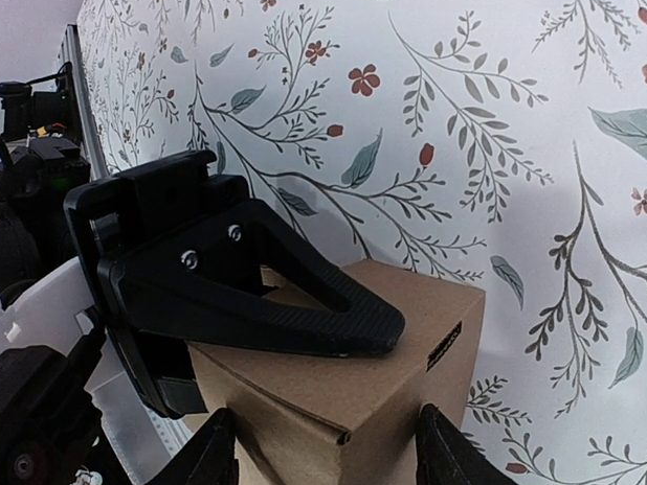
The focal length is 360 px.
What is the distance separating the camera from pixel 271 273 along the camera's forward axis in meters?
0.133

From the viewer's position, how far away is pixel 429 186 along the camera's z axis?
0.483 ft

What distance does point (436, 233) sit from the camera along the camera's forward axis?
149 millimetres

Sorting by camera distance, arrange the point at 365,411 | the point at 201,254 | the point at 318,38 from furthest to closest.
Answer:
the point at 318,38 → the point at 201,254 → the point at 365,411

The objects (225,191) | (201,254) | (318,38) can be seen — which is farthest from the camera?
(318,38)

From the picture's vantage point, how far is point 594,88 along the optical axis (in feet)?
0.325

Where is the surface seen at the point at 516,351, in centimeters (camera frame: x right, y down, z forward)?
(8.2, 4.7, 13.2)

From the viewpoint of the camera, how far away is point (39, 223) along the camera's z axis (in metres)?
0.161

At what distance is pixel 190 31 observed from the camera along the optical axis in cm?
23.5

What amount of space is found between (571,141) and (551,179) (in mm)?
17

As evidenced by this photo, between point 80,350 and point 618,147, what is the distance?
0.199 m

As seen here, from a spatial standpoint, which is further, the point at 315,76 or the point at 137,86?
the point at 137,86

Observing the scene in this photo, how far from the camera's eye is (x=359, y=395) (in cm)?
7.9

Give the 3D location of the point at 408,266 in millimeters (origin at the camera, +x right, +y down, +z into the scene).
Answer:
(39, 11, 159)

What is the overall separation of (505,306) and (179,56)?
0.283 m

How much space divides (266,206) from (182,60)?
0.641ft

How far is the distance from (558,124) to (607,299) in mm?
70

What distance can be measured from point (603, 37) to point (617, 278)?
0.094 metres

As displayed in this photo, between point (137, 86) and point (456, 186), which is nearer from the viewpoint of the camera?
point (456, 186)

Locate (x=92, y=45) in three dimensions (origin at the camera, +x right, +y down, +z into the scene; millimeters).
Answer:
(-328, -281, 380)

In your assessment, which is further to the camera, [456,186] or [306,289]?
[456,186]

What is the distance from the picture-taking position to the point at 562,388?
12.0 centimetres

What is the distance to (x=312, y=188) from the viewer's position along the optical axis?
18.5 cm
